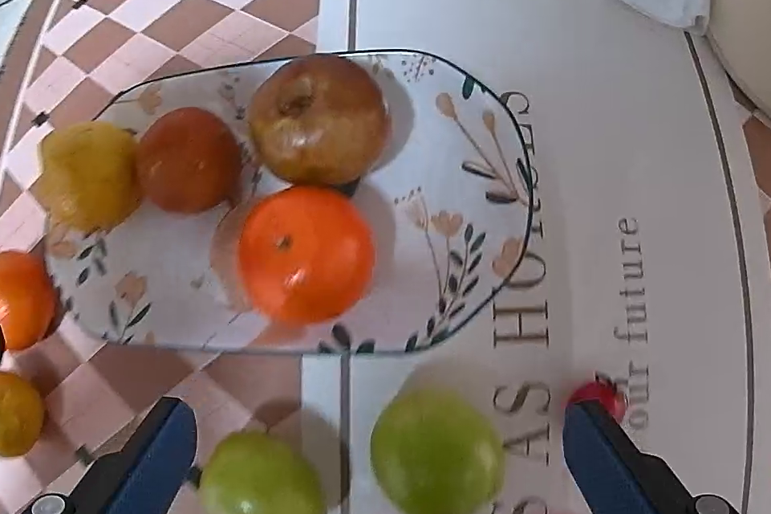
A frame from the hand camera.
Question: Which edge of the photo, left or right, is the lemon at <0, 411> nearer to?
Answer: left

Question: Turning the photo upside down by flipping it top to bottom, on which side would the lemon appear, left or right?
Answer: left

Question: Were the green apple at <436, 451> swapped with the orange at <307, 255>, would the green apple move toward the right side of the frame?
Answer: no

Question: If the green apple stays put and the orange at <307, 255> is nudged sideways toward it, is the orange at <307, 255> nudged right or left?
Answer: right

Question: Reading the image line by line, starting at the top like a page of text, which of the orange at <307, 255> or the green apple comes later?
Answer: the green apple

